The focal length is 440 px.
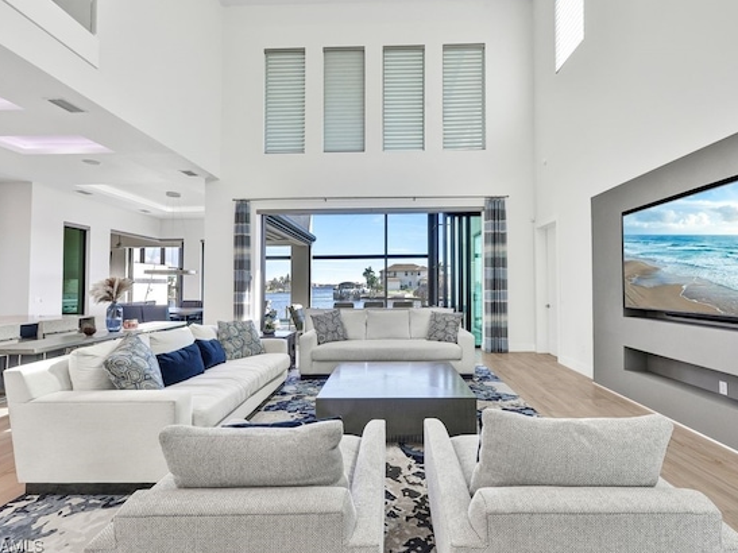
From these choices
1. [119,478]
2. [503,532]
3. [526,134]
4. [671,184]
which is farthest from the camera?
[526,134]

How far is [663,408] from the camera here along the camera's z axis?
3.66 m

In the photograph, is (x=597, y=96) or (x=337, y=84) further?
(x=337, y=84)

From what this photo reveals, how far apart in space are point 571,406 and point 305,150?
5.68 m

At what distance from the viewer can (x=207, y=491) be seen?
1.23 metres

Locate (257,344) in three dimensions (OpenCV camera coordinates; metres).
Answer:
(-1.16, 0.71, 4.59)

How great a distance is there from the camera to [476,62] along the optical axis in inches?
292

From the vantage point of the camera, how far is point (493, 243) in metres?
7.14

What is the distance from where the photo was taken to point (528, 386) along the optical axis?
15.6 ft

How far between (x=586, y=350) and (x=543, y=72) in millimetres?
4353

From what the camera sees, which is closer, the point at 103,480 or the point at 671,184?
the point at 103,480

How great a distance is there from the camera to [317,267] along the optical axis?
10.8 m

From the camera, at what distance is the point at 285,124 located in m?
7.61

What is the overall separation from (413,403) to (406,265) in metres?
7.18

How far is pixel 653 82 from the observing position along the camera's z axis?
12.8 ft

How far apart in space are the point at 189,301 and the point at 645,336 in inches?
378

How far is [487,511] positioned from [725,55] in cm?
370

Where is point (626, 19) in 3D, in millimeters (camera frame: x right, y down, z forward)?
(2577, -2568, 4283)

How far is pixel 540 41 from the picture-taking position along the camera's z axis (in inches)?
271

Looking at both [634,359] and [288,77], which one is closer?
[634,359]

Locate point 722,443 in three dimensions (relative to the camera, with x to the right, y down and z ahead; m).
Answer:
(2.48, 1.17, 3.00)

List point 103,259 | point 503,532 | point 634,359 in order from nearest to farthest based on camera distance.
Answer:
point 503,532 → point 634,359 → point 103,259

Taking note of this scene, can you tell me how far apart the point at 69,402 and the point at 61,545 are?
28.7 inches
